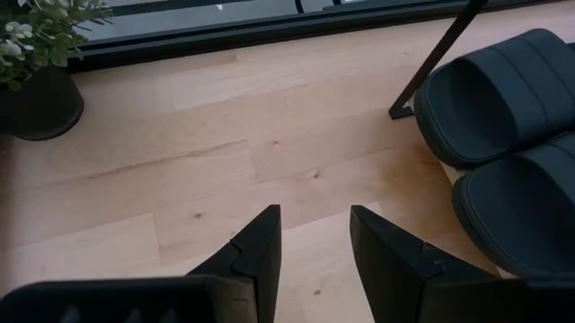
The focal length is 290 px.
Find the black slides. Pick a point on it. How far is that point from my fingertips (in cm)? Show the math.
Where the fingertips would meet: at (317, 215), depth ≈ 11.0 cm
Black slides: at (503, 135), depth ≈ 22.8 cm
Ahead = object depth - fingertip depth = 22.8 - 11.0 = 11.8 cm
Right of the fingertips ≈ 15.9 cm
Down from the fingertips ≈ -4.3 cm
Straight-line distance = √(ahead² + right² + down²) = √(11.8² + 15.9² + (-4.3)²) = 20.3 cm
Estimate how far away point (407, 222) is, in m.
0.27
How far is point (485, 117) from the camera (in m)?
0.24
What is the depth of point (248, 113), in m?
0.30
